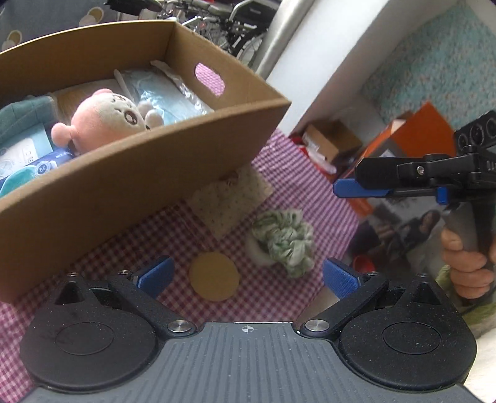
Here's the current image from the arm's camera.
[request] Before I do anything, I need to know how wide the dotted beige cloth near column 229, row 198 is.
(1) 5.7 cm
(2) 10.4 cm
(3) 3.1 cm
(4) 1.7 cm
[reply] (1) 5.7 cm
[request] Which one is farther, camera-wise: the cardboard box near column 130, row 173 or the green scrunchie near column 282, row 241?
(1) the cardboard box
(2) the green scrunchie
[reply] (2) the green scrunchie
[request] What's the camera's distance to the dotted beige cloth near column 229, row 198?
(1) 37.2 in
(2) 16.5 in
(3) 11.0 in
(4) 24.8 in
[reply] (3) 11.0 in
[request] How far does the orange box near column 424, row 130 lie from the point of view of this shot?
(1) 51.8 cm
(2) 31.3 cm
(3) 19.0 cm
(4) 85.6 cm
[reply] (1) 51.8 cm
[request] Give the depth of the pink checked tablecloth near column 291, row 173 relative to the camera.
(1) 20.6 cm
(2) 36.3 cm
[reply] (2) 36.3 cm
